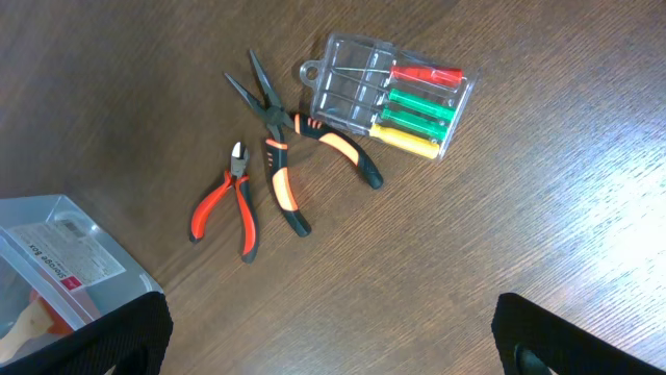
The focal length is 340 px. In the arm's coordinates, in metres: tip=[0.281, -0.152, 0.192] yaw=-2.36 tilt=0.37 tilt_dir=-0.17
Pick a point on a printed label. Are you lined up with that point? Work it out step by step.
Printed label: at (68, 253)
Going straight down, the gripper lands at: (383, 197)
Gap right in the picture ≈ -0.282 m
Gap up in the picture ≈ -0.057 m
Picture right, in the arm's axes = (cos(yaw), sin(yaw)) = (cos(-2.36), sin(-2.36)) = (-0.710, -0.704)
Picture up, in the arm's axes = (-sin(yaw), cos(yaw)) = (0.704, -0.710)
Move = gap right · picture right + gap up · picture up = -0.282 · (-0.710, -0.704) + (-0.057) · (0.704, -0.710) = (0.160, 0.239) m
Target = tip + move = (0.281, -0.152) + (0.160, 0.239) = (0.441, 0.087) m
Length of the move = √(0.160² + 0.239²) = 0.288 m
Lined up (within 0.02 m)? 0.288 ≥ 0.02, so no
